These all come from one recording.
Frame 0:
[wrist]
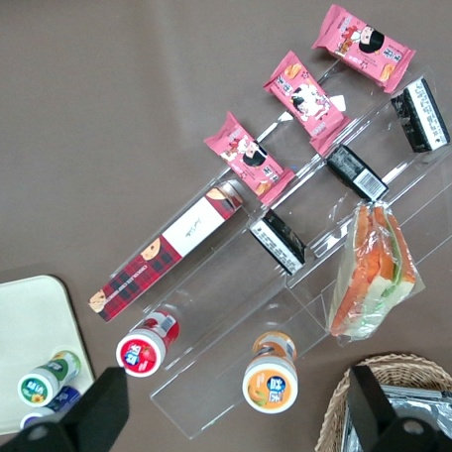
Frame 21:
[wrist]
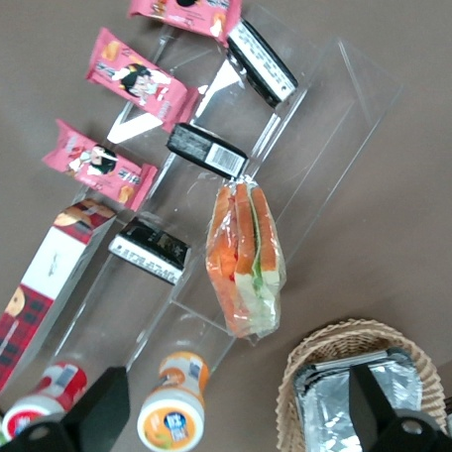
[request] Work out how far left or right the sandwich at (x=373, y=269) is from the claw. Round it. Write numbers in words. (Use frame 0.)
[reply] right ten centimetres
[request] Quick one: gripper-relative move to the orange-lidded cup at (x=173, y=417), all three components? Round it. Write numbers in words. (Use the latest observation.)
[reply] left seven centimetres, down twelve centimetres and forward fifteen centimetres
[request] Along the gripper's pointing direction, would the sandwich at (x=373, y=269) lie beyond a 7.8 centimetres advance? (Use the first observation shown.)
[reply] yes
